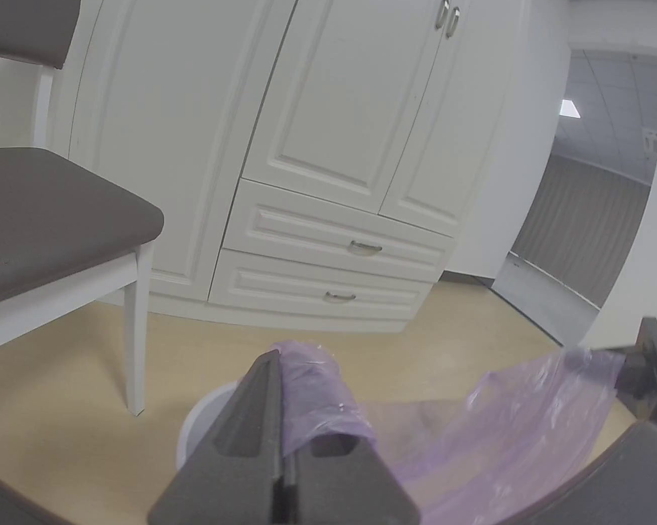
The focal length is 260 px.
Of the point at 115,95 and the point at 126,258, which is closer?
the point at 126,258

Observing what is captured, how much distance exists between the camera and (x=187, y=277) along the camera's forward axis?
2.022 feet

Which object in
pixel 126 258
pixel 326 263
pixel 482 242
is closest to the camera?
pixel 126 258

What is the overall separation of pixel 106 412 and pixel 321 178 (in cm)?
70.2

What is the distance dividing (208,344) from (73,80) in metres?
0.721

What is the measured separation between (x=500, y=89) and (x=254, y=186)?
0.872 m

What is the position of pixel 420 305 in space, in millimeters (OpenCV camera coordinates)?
(369, 174, 1044)

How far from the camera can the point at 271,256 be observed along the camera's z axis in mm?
676

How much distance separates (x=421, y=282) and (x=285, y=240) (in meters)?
0.564

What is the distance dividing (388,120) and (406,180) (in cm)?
18.3

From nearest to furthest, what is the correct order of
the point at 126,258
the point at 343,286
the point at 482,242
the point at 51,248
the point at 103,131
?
the point at 51,248, the point at 126,258, the point at 103,131, the point at 343,286, the point at 482,242

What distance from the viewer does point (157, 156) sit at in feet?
1.454

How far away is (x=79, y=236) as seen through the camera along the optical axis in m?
0.157

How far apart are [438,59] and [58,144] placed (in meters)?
0.972

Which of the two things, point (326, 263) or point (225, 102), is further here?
point (326, 263)

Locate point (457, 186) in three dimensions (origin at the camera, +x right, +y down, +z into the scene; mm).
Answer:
(435, -237, 812)

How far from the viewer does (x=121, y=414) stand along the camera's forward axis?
0.378 meters

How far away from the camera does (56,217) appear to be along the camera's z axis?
0.154 meters

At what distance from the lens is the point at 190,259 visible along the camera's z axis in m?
0.595

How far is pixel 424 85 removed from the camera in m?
0.592

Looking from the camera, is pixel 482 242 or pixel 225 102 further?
pixel 482 242

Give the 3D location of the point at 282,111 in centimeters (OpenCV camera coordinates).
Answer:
(-9.3, -32.8, 49.9)

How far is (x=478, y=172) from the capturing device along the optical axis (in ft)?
2.694
